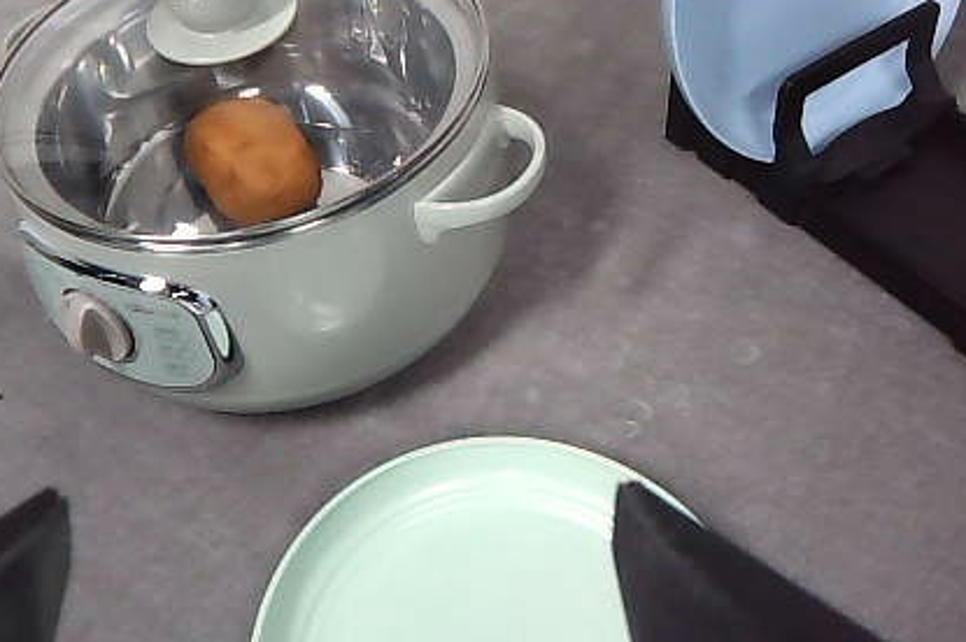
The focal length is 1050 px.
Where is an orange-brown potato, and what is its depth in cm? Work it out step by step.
Location: (252, 157)
Opposite edges: (204, 184), (301, 135)
Span in pixels = √((301 − 204)² + (184 − 135)²) = 109 px
Physical span ≈ 5.6 cm
Distance from the camera = focal length × physical span / span in pixels = 1050 × 5.6 / 109 = 53.9 cm
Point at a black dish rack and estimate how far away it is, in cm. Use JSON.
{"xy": [929, 201], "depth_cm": 54.5}
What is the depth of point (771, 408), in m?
0.489
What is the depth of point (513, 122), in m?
0.474
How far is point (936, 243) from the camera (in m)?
0.526
